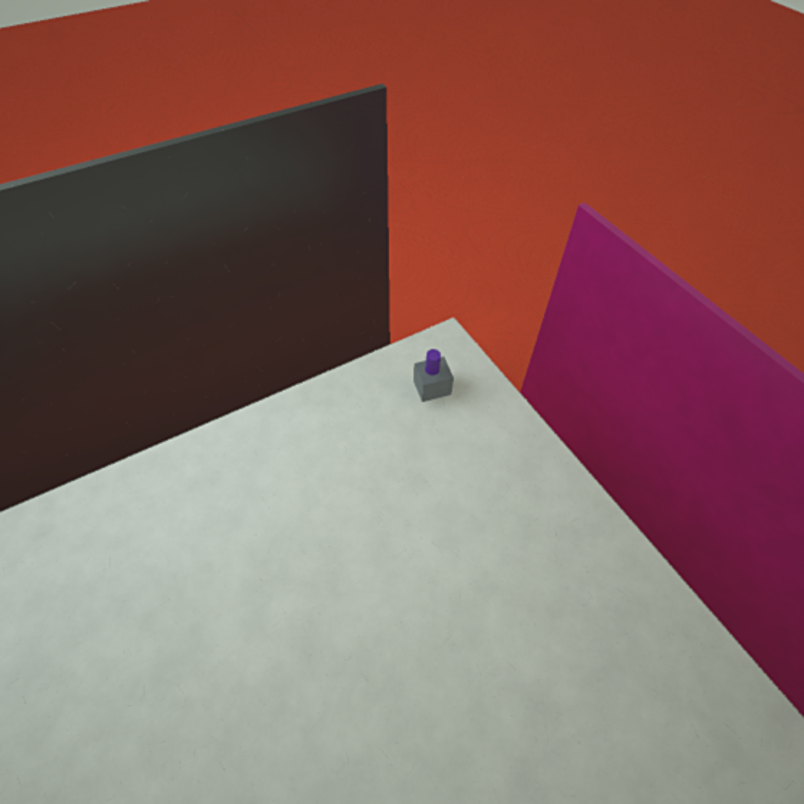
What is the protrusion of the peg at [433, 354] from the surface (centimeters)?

5.1cm.

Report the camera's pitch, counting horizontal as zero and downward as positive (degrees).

55°.

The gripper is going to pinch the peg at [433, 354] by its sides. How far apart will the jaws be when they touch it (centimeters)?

3.1cm.

